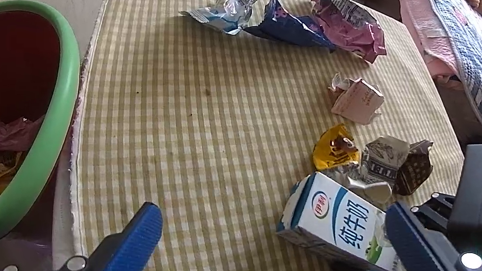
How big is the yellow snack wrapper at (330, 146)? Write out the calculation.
True size ≈ 4.1 cm
Opposite edges: (313, 151), (353, 141)
Size in the image = sqrt((353 - 313)^2 + (151 - 141)^2) = 41 px
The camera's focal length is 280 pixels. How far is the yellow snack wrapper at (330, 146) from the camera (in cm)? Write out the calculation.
Distance = focal length * true size / size in the image = 280 * 4.1 / 41 = 28.0 cm
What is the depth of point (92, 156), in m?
0.180
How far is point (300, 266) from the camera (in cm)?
21.0
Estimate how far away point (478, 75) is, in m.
0.489
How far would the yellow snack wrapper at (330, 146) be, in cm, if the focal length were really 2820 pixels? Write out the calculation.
Distance = focal length * true size / size in the image = 2820 * 4.1 / 41 = 282.0 cm
